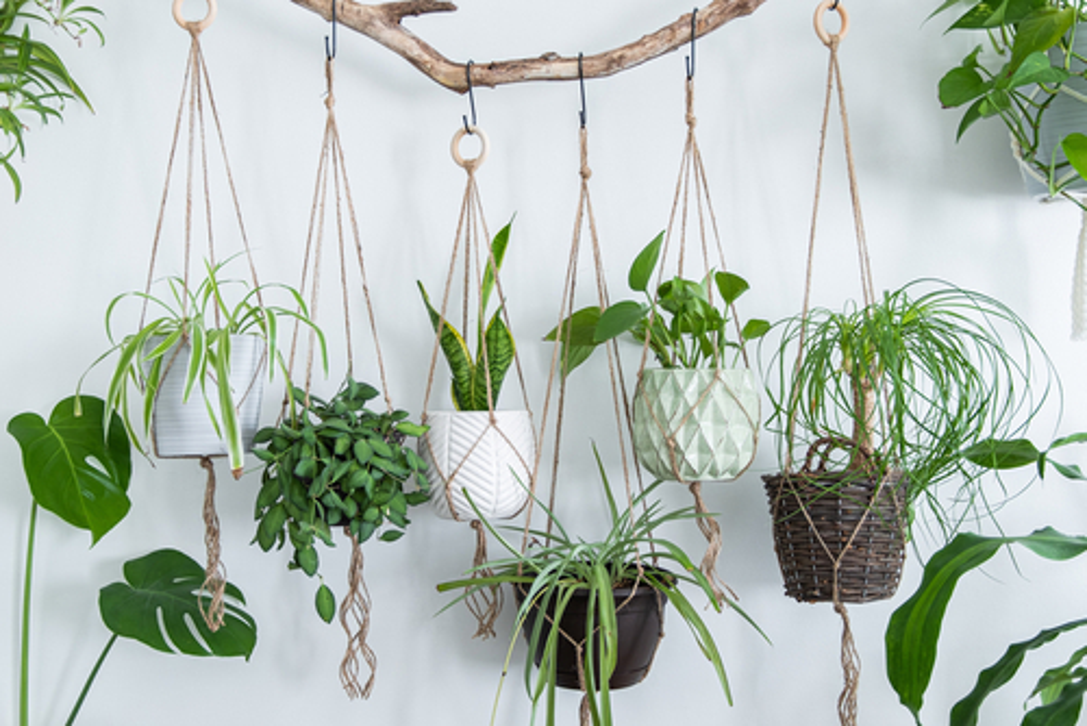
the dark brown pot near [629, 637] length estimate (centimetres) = 15.8
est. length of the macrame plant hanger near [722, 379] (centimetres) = 68.3
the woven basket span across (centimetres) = 18.1
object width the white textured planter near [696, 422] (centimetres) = 14.1
